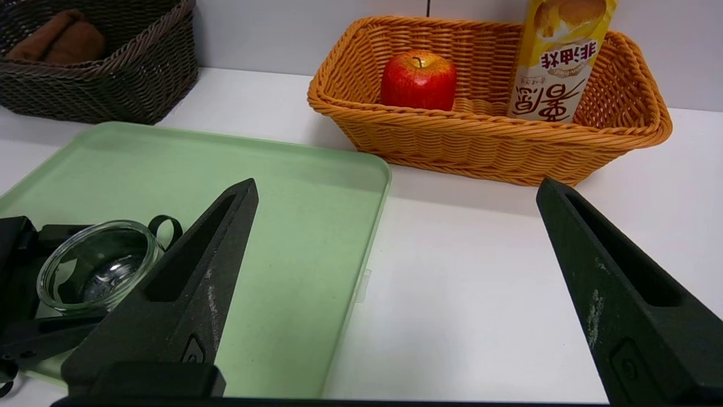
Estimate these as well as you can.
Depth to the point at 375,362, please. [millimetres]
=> I'd say 259 millimetres.
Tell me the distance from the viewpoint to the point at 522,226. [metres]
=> 0.341 metres, roughly.
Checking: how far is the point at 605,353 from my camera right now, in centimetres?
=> 8.8 centimetres or so.
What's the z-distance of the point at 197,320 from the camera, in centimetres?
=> Somewhere near 8.0 centimetres.
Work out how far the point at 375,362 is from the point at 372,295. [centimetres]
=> I get 5.4 centimetres.
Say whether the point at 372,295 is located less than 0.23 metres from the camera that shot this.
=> no
